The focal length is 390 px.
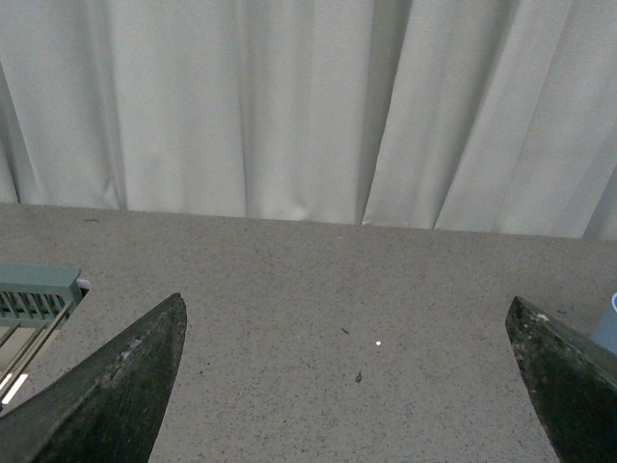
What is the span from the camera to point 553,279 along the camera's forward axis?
0.567 meters

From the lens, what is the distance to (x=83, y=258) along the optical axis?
0.543 metres

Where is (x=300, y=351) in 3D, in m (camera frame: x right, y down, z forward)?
(-0.008, 0.128, 0.431)

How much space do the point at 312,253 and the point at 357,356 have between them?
0.196 m

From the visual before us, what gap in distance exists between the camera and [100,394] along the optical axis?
65 mm

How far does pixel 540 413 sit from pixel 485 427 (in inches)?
13.31

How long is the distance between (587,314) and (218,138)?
0.570 m

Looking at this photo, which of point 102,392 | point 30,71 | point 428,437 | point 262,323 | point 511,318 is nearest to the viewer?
point 102,392

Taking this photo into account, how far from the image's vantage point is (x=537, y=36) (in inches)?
19.10

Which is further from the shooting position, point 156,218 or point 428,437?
point 156,218

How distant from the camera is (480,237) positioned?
647 mm

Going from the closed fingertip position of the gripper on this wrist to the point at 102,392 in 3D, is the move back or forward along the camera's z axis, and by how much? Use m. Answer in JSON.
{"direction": "back", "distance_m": 0.036}

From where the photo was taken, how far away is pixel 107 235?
0.591 meters

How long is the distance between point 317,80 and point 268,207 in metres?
0.220

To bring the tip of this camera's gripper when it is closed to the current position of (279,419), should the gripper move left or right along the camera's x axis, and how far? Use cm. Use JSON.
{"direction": "left", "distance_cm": 3.7}

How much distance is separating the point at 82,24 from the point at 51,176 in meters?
0.243

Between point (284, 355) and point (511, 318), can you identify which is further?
point (284, 355)

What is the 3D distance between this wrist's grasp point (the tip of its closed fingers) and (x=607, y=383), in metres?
0.056

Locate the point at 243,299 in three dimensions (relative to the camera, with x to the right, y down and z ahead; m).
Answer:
(-0.082, 0.080, 0.494)

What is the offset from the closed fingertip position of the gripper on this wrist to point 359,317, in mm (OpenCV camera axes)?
(54, 82, 377)

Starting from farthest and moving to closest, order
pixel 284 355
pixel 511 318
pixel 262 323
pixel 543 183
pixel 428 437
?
pixel 543 183 → pixel 262 323 → pixel 284 355 → pixel 428 437 → pixel 511 318

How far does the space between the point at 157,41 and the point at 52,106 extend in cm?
19.3

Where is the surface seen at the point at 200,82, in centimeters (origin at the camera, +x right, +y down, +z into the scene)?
(-14.9, -21.4, 53.1)

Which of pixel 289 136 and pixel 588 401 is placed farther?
pixel 289 136

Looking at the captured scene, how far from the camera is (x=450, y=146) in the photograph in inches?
23.07

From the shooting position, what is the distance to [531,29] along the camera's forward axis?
481 millimetres

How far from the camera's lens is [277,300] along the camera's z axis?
19.53 inches
